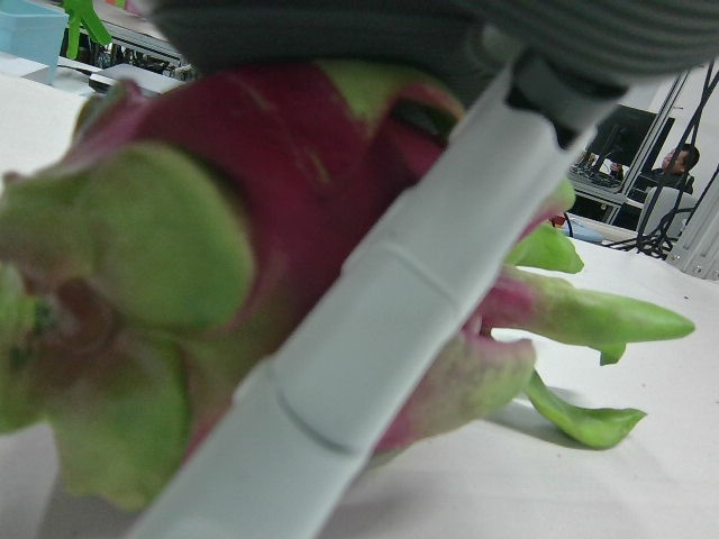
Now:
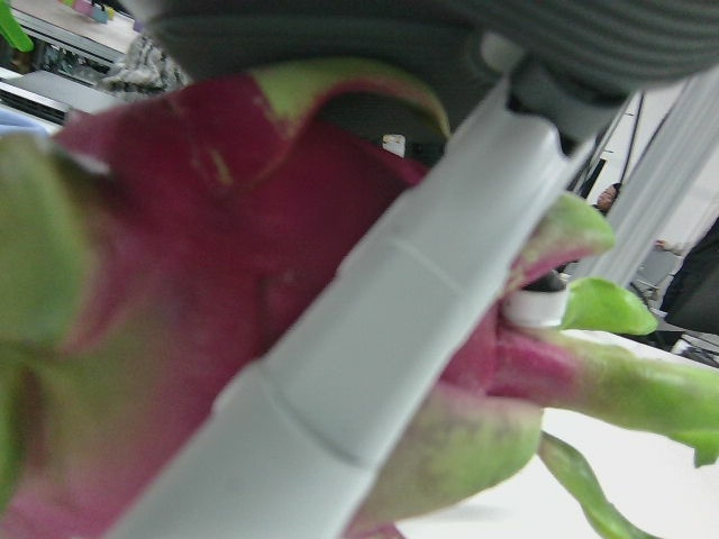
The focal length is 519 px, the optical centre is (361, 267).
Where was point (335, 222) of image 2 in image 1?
out of view
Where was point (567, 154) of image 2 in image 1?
on the gripper
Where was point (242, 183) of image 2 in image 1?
moved
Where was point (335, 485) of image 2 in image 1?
moved
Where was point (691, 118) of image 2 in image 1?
out of view
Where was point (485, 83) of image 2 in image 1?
on the gripper
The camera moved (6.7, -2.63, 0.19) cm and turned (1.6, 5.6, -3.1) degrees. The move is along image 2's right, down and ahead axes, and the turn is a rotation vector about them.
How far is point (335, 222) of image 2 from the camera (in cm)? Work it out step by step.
Match in image 1: out of view, so can't triangulate
Estimated depth ≈ 9.1 cm
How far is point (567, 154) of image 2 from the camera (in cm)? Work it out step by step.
Match in image 1: it moves with the camera, so can't triangulate
Estimated depth ≈ 8.3 cm
